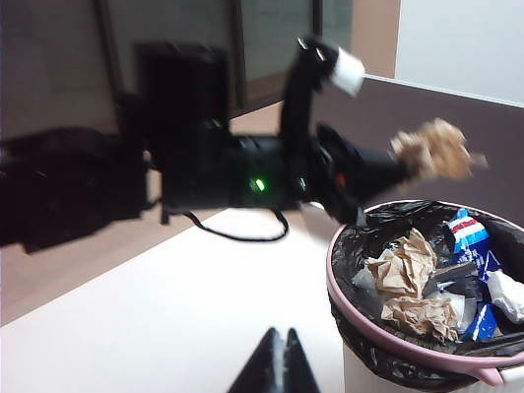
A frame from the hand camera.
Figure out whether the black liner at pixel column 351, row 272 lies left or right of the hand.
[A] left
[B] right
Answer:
[B] right
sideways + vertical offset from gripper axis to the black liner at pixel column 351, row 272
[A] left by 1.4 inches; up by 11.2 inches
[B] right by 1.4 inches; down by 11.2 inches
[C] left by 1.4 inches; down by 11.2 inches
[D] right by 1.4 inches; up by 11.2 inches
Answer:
[B] right by 1.4 inches; down by 11.2 inches
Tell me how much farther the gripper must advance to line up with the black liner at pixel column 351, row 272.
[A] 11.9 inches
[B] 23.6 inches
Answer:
[A] 11.9 inches
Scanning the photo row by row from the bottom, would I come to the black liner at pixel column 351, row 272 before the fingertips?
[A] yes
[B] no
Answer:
[B] no
